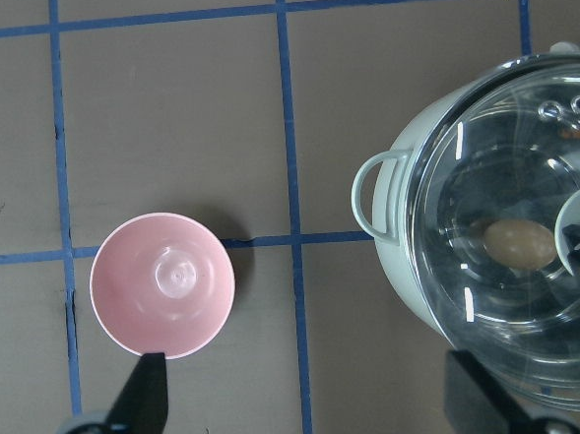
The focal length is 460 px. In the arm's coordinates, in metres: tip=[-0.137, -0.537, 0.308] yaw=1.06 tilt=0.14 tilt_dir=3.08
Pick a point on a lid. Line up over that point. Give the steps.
Lid: pixel (497, 173)
Spot straight below the gripper: (298, 260)
Error right in the image ≈ 0.176 m
Error up in the image ≈ 0.084 m
Image right, in the arm's axes = (cos(yaw), sin(yaw)) = (cos(1.06), sin(1.06)) = (0.489, 0.872)
Image up, in the arm's axes = (-sin(yaw), cos(yaw)) = (-0.872, 0.489)
Move = error right × image right + error up × image up = 0.176 × (0.489, 0.872) + 0.084 × (-0.872, 0.489) = (0.013, 0.195) m
Goal = tip + move = (-0.137, -0.537) + (0.013, 0.195) = (-0.124, -0.342) m
Distance to move = √(0.013² + 0.195²) = 0.195 m
Lined up before the move (within 0.02 m)? 0.195 ≥ 0.02, so no
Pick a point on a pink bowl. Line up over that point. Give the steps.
Pink bowl: pixel (161, 276)
Spot straight below the gripper: (298, 260)
Error right in the image ≈ -0.139 m
Error up in the image ≈ -0.015 m
Image right, in the arm's axes = (cos(yaw), sin(yaw)) = (cos(1.06), sin(1.06)) = (0.489, 0.872)
Image up, in the arm's axes = (-sin(yaw), cos(yaw)) = (-0.872, 0.489)
Move = error right × image right + error up × image up = -0.139 × (0.489, 0.872) + (-0.015) × (-0.872, 0.489) = (-0.055, -0.129) m
Goal = tip + move = (-0.137, -0.537) + (-0.055, -0.129) = (-0.192, -0.666) m
Distance to move = √((-0.055)² + (-0.129)²) = 0.140 m
Lined up before the move (within 0.02 m)? 0.140 ≥ 0.02, so no
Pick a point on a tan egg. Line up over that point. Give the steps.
Tan egg: pixel (522, 244)
Spot straight below the gripper: (298, 260)
Error right in the image ≈ 0.185 m
Error up in the image ≈ 0.024 m
Image right, in the arm's axes = (cos(yaw), sin(yaw)) = (cos(1.06), sin(1.06)) = (0.489, 0.872)
Image up, in the arm's axes = (-sin(yaw), cos(yaw)) = (-0.872, 0.489)
Move = error right × image right + error up × image up = 0.185 × (0.489, 0.872) + 0.024 × (-0.872, 0.489) = (0.070, 0.173) m
Goal = tip + move = (-0.137, -0.537) + (0.070, 0.173) = (-0.067, -0.364) m
Distance to move = √(0.070² + 0.173²) = 0.187 m
Lined up before the move (within 0.02 m)? 0.187 ≥ 0.02, so no
